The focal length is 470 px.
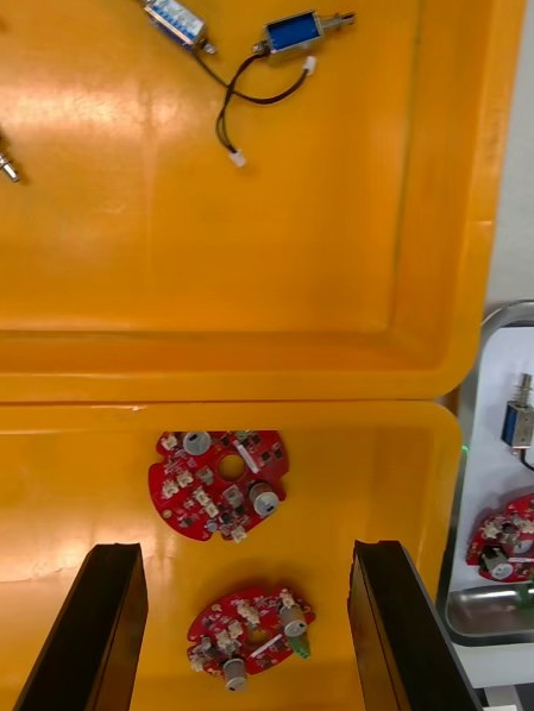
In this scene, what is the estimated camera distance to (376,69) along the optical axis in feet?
0.858

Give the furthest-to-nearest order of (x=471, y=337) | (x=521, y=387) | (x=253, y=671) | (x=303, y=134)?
(x=253, y=671) > (x=521, y=387) > (x=303, y=134) > (x=471, y=337)

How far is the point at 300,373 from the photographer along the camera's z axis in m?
0.237

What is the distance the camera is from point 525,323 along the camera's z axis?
1.030 ft

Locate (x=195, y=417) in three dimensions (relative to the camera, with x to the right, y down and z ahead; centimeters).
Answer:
(-3.6, 3.1, 23.5)

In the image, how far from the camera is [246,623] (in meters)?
0.338

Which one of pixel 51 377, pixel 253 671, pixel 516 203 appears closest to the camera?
pixel 51 377

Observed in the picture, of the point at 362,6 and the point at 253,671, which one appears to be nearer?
the point at 362,6

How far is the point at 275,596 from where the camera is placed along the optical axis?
33.6 centimetres

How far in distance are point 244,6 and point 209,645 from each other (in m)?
0.405

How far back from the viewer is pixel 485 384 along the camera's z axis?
32.6cm

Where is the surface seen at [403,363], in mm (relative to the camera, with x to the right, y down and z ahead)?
(74, 4, 257)

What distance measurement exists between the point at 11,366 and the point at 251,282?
140 millimetres

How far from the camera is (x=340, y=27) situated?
25.2 cm

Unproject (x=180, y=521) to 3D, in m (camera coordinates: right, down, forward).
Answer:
(-0.056, 0.107, 0.304)

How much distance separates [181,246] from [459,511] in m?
0.272

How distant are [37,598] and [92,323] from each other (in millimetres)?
200

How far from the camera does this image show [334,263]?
28.9 cm

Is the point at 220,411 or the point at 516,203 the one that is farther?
the point at 516,203

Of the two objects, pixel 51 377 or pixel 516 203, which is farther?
pixel 516 203

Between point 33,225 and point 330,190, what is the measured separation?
0.568ft

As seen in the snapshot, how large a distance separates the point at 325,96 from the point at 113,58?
0.118 meters

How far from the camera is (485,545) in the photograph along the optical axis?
0.353 metres
